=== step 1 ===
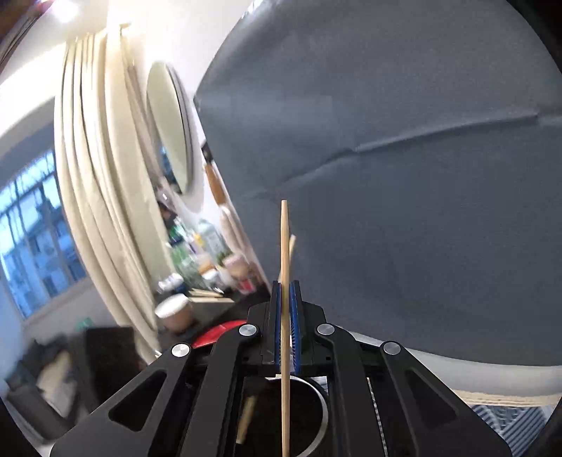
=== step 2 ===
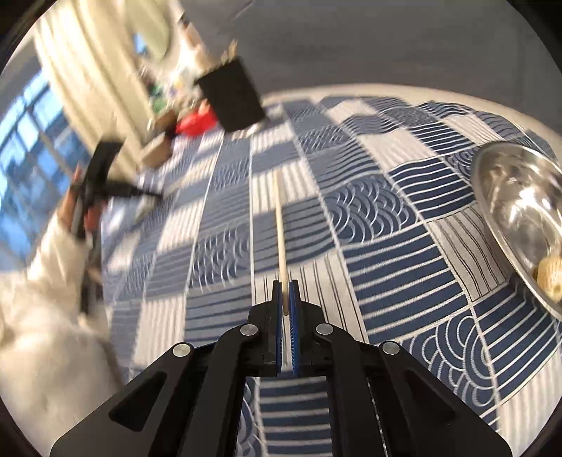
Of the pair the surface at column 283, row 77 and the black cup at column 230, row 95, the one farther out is the surface at column 283, row 77.
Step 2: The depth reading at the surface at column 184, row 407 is 4.7 cm.
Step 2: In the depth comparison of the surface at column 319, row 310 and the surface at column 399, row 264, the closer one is the surface at column 319, row 310.
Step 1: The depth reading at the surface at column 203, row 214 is 75.5 cm.
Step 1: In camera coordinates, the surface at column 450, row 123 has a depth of 12.5 cm.
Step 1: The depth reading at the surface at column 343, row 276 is 33.0 cm.
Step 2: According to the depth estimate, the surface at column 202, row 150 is 46.3 cm from the camera.
